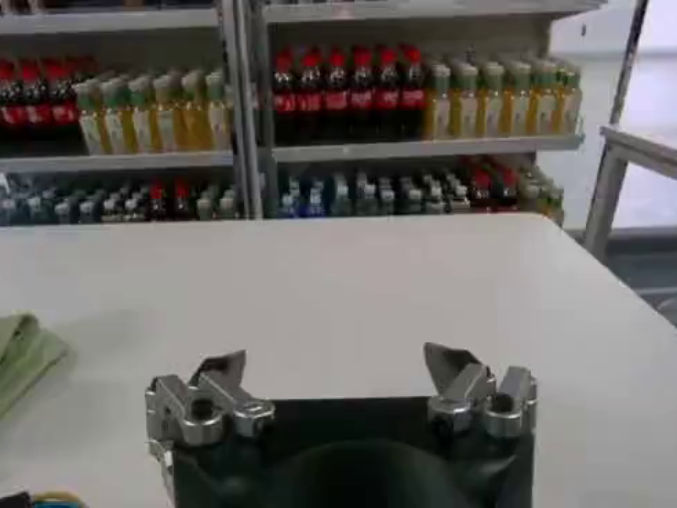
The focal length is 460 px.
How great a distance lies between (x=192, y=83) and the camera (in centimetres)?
125.5

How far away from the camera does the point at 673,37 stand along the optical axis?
71.61 inches

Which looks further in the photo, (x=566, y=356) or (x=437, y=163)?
(x=437, y=163)

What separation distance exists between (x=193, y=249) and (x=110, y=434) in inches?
11.47

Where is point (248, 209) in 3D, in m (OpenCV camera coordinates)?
(-0.255, -0.127, 1.293)

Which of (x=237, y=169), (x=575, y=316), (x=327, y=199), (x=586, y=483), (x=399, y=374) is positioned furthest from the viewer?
(x=327, y=199)

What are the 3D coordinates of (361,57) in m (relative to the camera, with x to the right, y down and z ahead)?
(0.064, -0.539, 1.264)

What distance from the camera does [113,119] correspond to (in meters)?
1.27

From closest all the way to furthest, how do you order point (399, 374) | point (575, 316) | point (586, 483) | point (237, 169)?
point (586, 483) → point (399, 374) → point (575, 316) → point (237, 169)

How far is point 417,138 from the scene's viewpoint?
1326 mm

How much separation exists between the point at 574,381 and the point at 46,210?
58.89 inches

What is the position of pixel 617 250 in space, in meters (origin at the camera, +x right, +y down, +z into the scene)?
(1.321, -0.016, 2.186)

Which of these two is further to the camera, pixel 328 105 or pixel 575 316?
pixel 328 105

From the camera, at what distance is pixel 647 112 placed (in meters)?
1.93

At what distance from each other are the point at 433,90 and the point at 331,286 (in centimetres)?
97.8

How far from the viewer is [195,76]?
1.28 m

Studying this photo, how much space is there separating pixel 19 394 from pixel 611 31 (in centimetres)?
204.3

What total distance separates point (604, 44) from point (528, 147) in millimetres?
731

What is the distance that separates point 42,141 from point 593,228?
1.58m

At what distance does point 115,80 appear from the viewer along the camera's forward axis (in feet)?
4.15

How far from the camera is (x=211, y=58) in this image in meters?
1.50

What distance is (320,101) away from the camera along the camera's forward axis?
1282mm

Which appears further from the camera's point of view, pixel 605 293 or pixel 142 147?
pixel 142 147
